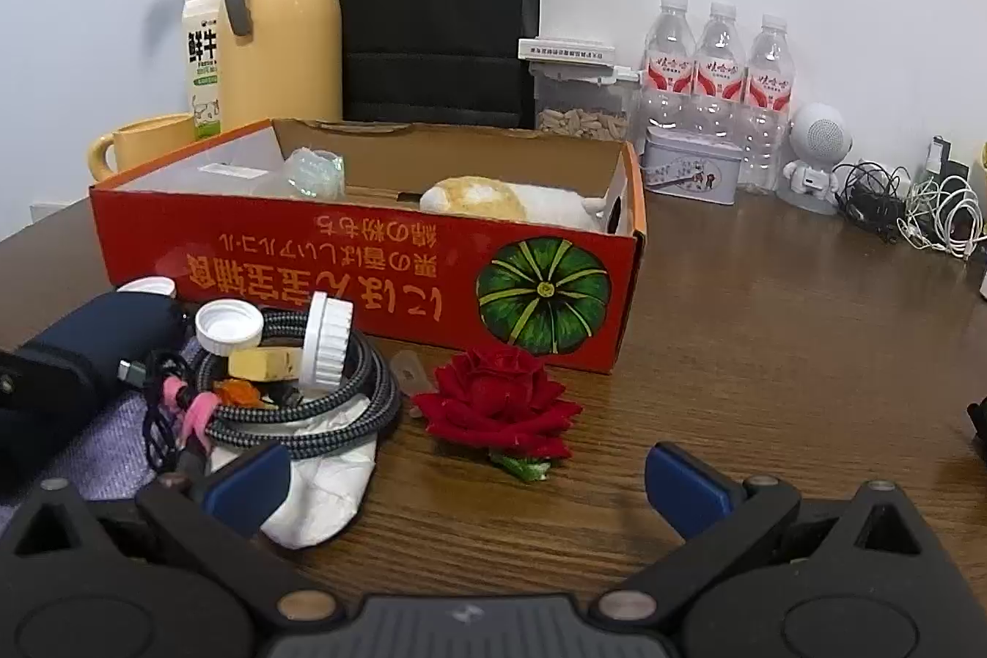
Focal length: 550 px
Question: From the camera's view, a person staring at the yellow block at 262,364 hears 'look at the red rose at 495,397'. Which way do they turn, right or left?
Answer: Right.

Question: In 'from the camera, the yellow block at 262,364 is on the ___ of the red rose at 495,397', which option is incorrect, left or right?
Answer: Right.

